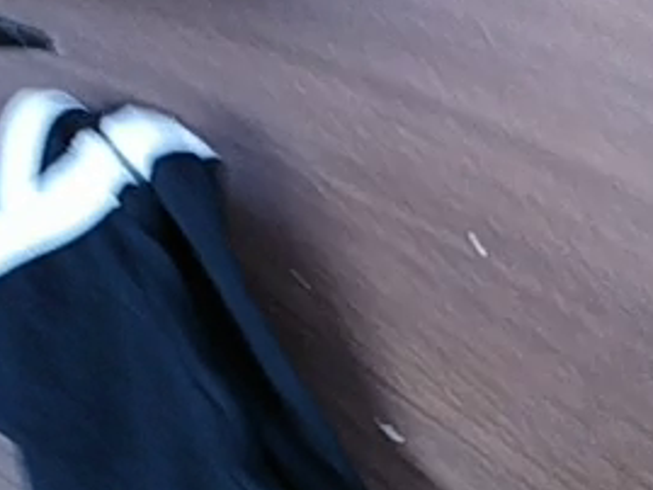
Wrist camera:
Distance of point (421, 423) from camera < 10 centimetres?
no
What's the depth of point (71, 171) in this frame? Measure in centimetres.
25.3 centimetres
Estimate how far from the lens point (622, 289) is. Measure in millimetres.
216 millimetres
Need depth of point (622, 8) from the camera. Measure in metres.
0.254 metres
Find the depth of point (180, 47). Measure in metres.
0.304 metres
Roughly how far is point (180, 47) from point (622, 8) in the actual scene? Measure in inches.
6.3 inches
